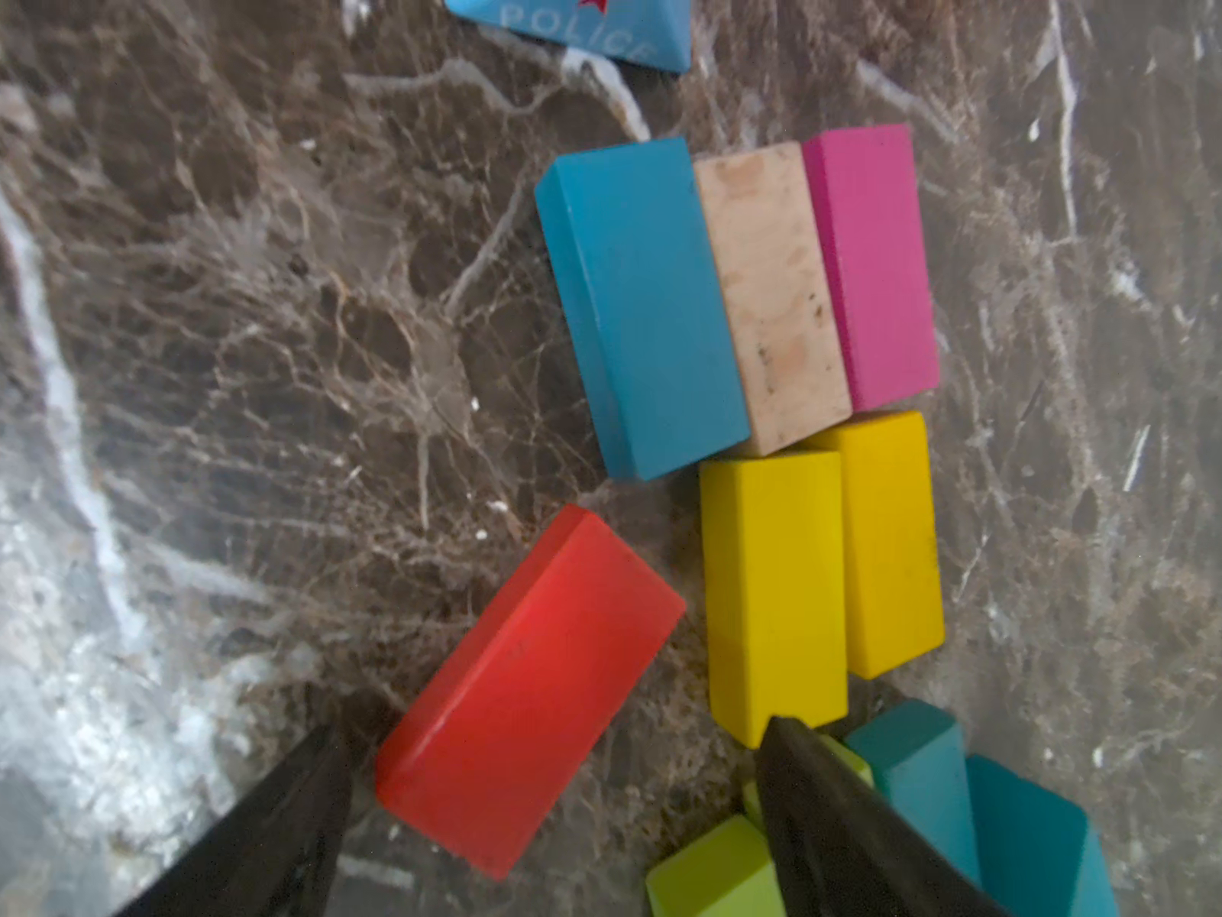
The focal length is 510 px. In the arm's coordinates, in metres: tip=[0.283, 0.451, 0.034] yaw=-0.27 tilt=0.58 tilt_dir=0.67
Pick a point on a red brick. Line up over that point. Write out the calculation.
Red brick: at (528, 690)
Spot straight below the gripper: (558, 743)
Gap right in the picture ≈ -0.006 m
Gap up in the picture ≈ 0.010 m
Picture right, in the arm's axes = (cos(yaw), sin(yaw)) = (cos(-0.27), sin(-0.27)) = (0.964, -0.267)
Picture up, in the arm's axes = (-sin(yaw), cos(yaw)) = (0.267, 0.964)
Move = gap right · picture right + gap up · picture up = -0.006 · (0.964, -0.267) + 0.010 · (0.267, 0.964) = (-0.003, 0.011) m
Target = tip + move = (0.283, 0.451) + (-0.003, 0.011) = (0.280, 0.462) m
Length of the move = √((-0.003)² + 0.011²) = 0.011 m
Lined up already (within 0.02 m)? 0.011 < 0.02, so yes
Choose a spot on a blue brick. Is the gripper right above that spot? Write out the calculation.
Blue brick: at (643, 311)
Spot straight below the gripper: (558, 743)
Gap right in the picture ≈ 0.017 m
Gap up in the picture ≈ 0.076 m
Picture right, in the arm's axes = (cos(yaw), sin(yaw)) = (cos(-0.27), sin(-0.27)) = (0.964, -0.267)
Picture up, in the arm's axes = (-sin(yaw), cos(yaw)) = (0.267, 0.964)
Move = gap right · picture right + gap up · picture up = 0.017 · (0.964, -0.267) + 0.076 · (0.267, 0.964) = (0.037, 0.069) m
Target = tip + move = (0.283, 0.451) + (0.037, 0.069) = (0.320, 0.520) m
Length of the move = √(0.037² + 0.069²) = 0.078 m
Lined up (within 0.02 m)? 0.078 ≥ 0.02, so no
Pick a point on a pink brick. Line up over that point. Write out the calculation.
Pink brick: at (871, 261)
Spot straight below the gripper: (558, 743)
Gap right in the picture ≈ 0.078 m
Gap up in the picture ≈ 0.093 m
Picture right, in the arm's axes = (cos(yaw), sin(yaw)) = (cos(-0.27), sin(-0.27)) = (0.964, -0.267)
Picture up, in the arm's axes = (-sin(yaw), cos(yaw)) = (0.267, 0.964)
Move = gap right · picture right + gap up · picture up = 0.078 · (0.964, -0.267) + 0.093 · (0.267, 0.964) = (0.100, 0.069) m
Target = tip + move = (0.283, 0.451) + (0.100, 0.069) = (0.383, 0.520) m
Length of the move = √(0.100² + 0.069²) = 0.121 m
Lined up already (within 0.02 m)? 0.121 ≥ 0.02, so no
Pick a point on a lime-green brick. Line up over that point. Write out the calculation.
Lime-green brick: at (716, 874)
Spot straight below the gripper: (558, 743)
Gap right in the picture ≈ 0.042 m
Gap up in the picture ≈ -0.039 m
Picture right, in the arm's axes = (cos(yaw), sin(yaw)) = (cos(-0.27), sin(-0.27)) = (0.964, -0.267)
Picture up, in the arm's axes = (-sin(yaw), cos(yaw)) = (0.267, 0.964)
Move = gap right · picture right + gap up · picture up = 0.042 · (0.964, -0.267) + (-0.039) · (0.267, 0.964) = (0.030, -0.049) m
Target = tip + move = (0.283, 0.451) + (0.030, -0.049) = (0.313, 0.402) m
Length of the move = √(0.030² + (-0.049)²) = 0.057 m
Lined up already (within 0.02 m)? 0.057 ≥ 0.02, so no
